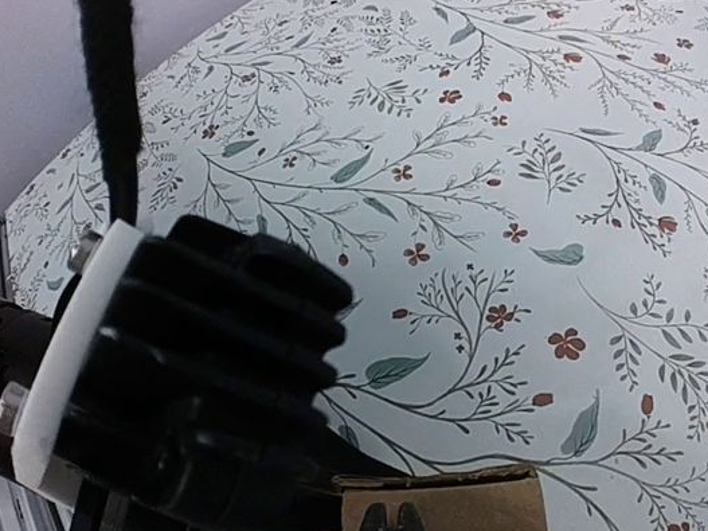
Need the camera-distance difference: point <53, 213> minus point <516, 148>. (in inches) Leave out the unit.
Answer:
5.8
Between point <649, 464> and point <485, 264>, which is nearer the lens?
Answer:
point <649, 464>
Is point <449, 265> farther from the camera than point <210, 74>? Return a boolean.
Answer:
false
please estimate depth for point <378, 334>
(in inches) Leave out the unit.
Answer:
9.0
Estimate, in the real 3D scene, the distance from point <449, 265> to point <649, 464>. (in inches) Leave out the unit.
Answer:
5.5
